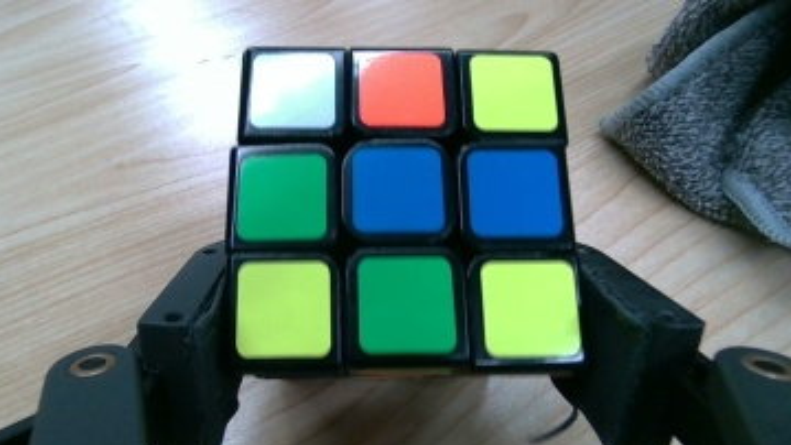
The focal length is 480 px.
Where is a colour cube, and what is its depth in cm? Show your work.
Location: (404, 267)
Edges: (228, 212), (569, 212)
Apparent size = 569 - 228 = 341 px
True size ≈ 6.1 cm
Depth = focal length × true size / apparent size = 480 × 6.1 / 341 = 8.6 cm
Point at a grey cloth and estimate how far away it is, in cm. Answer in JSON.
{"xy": [712, 128], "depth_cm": 15.5}
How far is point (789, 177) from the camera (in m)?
0.144
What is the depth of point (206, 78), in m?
0.199
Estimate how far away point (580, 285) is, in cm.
8.5
